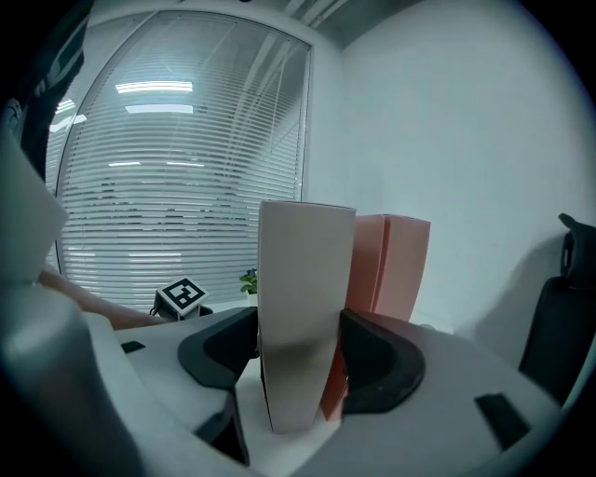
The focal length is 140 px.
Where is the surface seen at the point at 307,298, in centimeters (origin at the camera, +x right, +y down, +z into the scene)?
(0.5, 3.3, 7.3)

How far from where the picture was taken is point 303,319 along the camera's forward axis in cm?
7.4

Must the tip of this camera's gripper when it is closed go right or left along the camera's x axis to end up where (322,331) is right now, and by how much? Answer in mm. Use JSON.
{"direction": "right", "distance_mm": 22}

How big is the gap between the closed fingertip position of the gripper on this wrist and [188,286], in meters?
0.210

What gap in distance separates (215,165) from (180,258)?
14.29 inches

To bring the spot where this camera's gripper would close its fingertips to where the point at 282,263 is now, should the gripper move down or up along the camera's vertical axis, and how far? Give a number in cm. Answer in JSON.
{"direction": "up", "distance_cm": 4.1}

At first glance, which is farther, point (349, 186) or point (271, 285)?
point (349, 186)

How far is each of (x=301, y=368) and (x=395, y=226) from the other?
12.4 centimetres

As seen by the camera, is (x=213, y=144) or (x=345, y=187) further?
(x=345, y=187)

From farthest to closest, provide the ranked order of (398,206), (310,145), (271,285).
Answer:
(310,145) > (398,206) > (271,285)

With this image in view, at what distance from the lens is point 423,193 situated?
0.430 m

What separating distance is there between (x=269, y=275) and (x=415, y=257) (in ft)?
0.421

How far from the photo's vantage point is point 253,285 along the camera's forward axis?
17.91 inches

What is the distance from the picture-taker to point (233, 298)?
0.520 m

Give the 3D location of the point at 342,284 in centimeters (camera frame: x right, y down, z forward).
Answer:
(2.5, 2.7, 7.7)

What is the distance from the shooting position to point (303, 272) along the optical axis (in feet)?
0.231

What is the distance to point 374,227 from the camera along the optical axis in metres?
0.104

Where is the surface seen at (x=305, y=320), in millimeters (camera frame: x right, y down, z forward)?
(4, 47, 74)

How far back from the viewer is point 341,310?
78 mm

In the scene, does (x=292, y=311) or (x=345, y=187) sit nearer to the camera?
(x=292, y=311)

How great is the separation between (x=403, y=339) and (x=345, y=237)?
2.17 inches

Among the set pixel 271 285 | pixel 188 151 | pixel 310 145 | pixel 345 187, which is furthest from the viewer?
pixel 345 187

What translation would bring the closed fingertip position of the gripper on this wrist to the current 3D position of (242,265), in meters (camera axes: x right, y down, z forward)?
(-0.218, 0.056, 0.436)

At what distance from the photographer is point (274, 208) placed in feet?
0.210

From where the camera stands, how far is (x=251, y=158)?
20.40 inches

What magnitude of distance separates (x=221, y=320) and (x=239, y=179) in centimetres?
55.5

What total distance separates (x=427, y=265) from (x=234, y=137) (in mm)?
900
